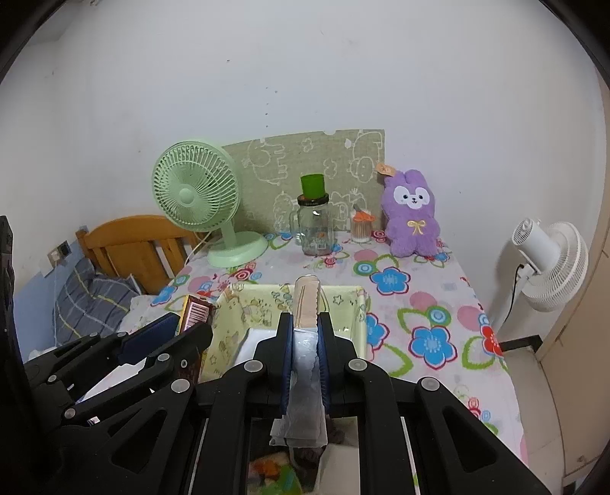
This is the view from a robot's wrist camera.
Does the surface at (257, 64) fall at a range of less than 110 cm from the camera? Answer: yes
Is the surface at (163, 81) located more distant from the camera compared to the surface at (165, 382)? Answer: yes
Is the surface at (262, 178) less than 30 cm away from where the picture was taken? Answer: no
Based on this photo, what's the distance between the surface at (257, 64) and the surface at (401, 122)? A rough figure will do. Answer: approx. 40 cm
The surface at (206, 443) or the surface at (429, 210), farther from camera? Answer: the surface at (429, 210)
